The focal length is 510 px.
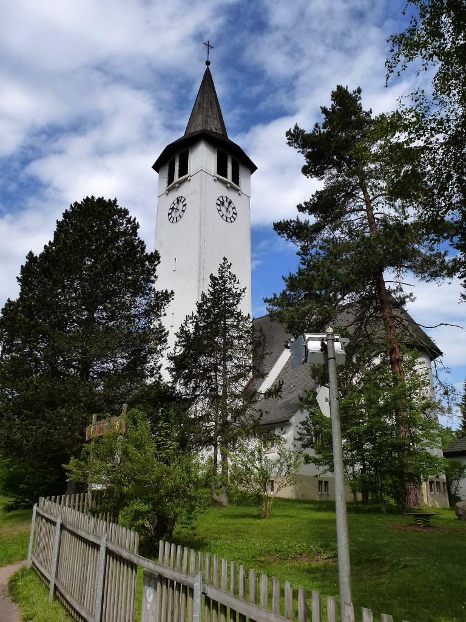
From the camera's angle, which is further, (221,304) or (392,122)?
(221,304)

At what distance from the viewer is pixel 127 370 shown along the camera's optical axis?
70.6 feet

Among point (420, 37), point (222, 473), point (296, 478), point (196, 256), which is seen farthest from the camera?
point (196, 256)

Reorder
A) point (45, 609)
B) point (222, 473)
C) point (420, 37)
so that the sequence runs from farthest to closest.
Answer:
point (222, 473), point (420, 37), point (45, 609)

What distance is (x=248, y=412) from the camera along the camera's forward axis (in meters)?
29.2

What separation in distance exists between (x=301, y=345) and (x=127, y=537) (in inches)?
123

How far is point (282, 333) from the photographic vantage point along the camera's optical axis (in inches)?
1410

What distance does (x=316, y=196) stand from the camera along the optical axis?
74.3ft

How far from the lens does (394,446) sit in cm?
1738

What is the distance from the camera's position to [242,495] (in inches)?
660

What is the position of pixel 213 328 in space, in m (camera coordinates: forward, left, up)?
(24.23, 0.92, -0.83)

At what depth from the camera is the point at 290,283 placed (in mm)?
21062

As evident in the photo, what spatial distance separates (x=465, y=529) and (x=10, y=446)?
1492 cm

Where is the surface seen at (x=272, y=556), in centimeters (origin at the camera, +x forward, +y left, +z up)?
(1053, -83, -510)

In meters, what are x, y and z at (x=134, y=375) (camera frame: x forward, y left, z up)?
(21.86, 4.27, -2.77)

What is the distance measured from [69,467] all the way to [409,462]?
11.5 m

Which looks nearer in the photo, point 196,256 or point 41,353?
point 41,353

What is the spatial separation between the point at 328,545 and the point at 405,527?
3.75m

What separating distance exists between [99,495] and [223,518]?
7822 millimetres

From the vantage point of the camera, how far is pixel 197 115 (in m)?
42.5

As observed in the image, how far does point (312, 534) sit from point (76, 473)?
607cm

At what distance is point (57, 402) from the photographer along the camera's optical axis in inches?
743

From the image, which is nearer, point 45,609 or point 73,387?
point 45,609
